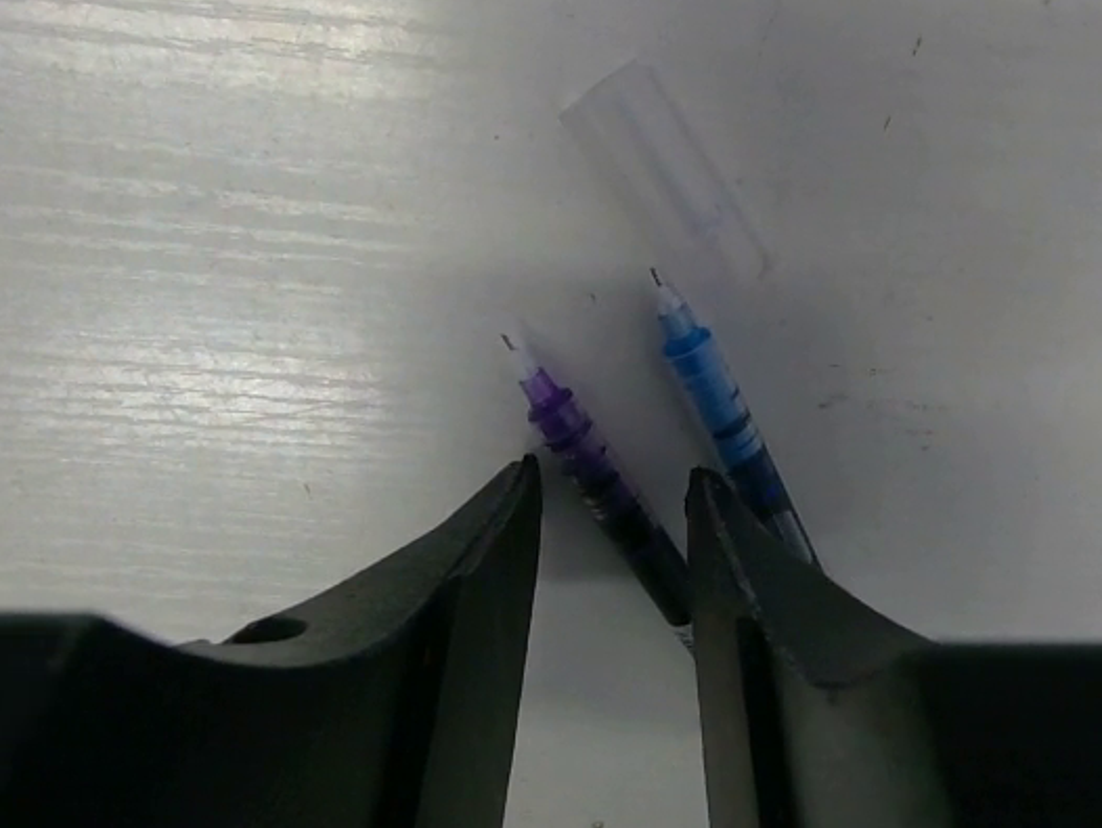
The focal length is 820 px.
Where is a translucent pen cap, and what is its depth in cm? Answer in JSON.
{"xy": [623, 122], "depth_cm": 13.3}
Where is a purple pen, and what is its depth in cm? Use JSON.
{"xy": [558, 420], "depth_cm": 14.6}
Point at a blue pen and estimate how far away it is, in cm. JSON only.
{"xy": [694, 357], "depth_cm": 14.2}
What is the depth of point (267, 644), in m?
0.067
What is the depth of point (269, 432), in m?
0.142
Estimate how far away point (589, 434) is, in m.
0.149
